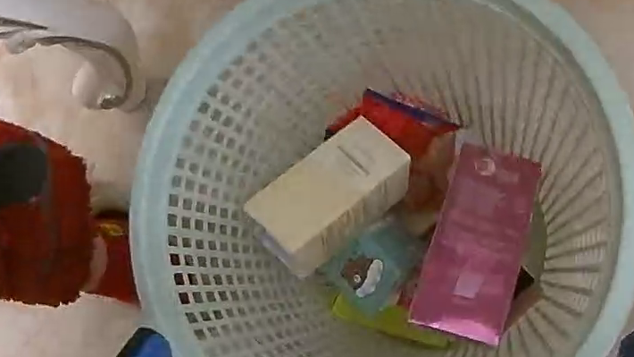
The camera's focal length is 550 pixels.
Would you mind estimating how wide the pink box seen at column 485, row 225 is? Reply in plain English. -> For the pink box seen at column 485, row 225, the width is 2.2 inches.
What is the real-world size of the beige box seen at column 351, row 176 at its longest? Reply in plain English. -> The real-world length of the beige box seen at column 351, row 176 comes to approximately 4.0 inches.
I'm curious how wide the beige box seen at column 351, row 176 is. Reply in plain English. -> The width across the beige box seen at column 351, row 176 works out to 2.2 inches.
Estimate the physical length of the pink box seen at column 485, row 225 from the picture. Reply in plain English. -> At full length, the pink box seen at column 485, row 225 measures close to 4.4 inches.
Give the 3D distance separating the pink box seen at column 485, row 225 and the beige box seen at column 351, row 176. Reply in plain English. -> As the crow flies, the pink box seen at column 485, row 225 to the beige box seen at column 351, row 176 is 3.4 inches.
